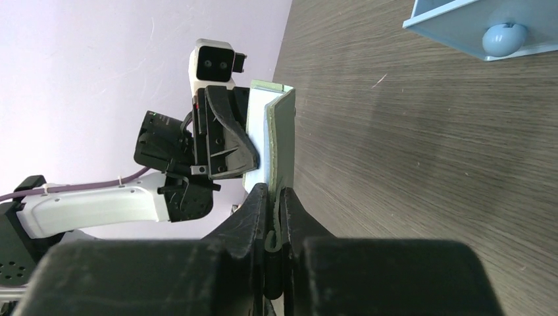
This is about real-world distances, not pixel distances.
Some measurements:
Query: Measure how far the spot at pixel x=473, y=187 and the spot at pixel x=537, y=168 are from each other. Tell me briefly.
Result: Straight line: 3.9 centimetres.
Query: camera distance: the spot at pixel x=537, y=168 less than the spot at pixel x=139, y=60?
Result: Yes.
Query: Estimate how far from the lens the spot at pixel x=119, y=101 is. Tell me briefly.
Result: Approximately 68.1 centimetres.
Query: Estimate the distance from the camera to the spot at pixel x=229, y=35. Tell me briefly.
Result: About 71.0 centimetres.
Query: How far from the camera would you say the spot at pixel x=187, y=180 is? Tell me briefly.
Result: 37.7 centimetres from the camera.
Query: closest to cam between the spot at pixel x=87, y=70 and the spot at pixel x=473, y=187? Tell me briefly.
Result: The closer one is the spot at pixel x=473, y=187.
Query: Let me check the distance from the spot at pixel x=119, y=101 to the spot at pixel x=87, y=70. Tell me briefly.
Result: About 9.0 centimetres, straight-line.
